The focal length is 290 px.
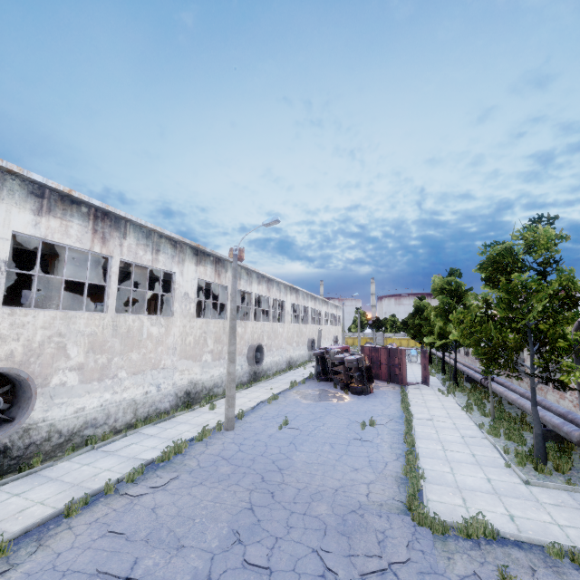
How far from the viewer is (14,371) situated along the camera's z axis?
919 cm

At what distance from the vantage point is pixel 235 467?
1011 centimetres

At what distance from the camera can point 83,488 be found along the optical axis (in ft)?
28.5

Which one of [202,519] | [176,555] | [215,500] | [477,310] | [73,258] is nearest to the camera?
[176,555]

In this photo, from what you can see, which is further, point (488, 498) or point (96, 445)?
point (96, 445)

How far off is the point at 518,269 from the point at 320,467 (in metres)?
10.4

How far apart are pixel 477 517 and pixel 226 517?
20.3ft

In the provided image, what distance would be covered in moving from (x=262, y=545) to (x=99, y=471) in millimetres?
6622

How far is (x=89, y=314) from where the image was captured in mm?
12180

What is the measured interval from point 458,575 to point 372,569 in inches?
66.2

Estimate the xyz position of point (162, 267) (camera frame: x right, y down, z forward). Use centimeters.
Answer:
(-708, -123, 1612)

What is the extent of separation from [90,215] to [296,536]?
13.7m

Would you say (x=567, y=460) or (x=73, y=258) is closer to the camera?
(x=567, y=460)

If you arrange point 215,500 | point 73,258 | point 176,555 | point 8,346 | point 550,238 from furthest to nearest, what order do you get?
point 73,258 → point 550,238 → point 8,346 → point 215,500 → point 176,555

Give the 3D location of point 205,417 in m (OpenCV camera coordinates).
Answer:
(-4.59, 6.90, 15.71)

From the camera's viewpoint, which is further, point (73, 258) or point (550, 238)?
point (73, 258)

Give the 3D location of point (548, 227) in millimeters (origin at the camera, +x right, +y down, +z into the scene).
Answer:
(9514, -2316, 10664)

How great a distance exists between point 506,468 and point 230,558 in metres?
9.79

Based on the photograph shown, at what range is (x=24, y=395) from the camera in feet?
31.9

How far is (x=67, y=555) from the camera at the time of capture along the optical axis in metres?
6.15

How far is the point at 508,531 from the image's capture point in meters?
6.79

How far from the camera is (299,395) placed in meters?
21.0

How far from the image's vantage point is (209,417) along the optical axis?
15719mm
